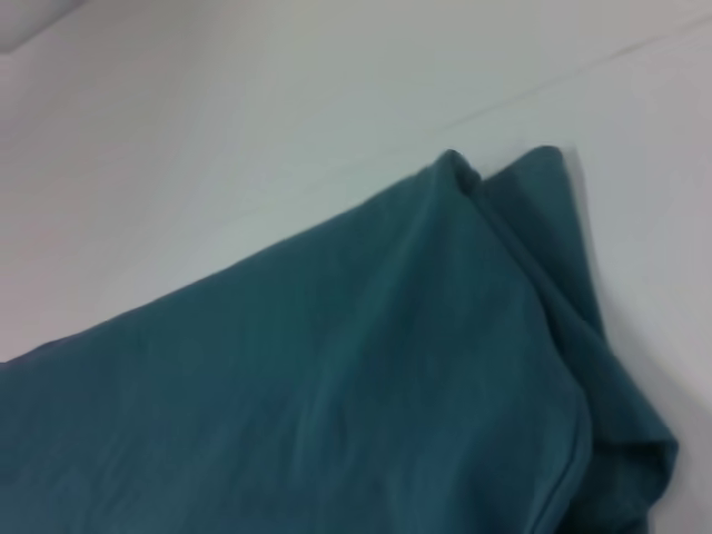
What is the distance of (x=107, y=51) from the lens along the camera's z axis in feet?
2.609

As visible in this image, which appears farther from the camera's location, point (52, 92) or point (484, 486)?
point (52, 92)

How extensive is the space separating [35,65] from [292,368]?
0.805 metres

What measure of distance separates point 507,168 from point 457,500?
16.2cm

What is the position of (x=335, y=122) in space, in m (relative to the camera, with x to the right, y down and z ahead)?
(-0.018, -0.097, 0.445)

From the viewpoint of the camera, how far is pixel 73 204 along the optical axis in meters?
0.596

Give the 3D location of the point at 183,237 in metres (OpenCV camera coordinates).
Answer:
(-0.124, -0.022, 0.466)

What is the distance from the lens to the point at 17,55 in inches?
40.30

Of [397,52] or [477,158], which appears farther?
[397,52]

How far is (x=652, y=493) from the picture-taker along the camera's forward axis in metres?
0.218

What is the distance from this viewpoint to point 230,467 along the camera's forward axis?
31.3cm

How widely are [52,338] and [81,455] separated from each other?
0.427 feet

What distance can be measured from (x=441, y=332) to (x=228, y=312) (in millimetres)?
139

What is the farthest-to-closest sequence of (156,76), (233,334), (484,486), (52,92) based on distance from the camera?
(52,92)
(156,76)
(233,334)
(484,486)

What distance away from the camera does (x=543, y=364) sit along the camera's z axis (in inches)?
10.16

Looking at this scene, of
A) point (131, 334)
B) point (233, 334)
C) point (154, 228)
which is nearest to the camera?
point (233, 334)

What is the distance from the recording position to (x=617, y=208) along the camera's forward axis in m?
0.288

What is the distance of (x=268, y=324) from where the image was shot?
0.354 m

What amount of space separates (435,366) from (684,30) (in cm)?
20.4

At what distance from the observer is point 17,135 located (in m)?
0.800

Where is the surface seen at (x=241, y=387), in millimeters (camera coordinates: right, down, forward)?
(-60, 59, 338)

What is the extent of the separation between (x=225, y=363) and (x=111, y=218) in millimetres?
242

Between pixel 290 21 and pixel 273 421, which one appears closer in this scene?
pixel 273 421
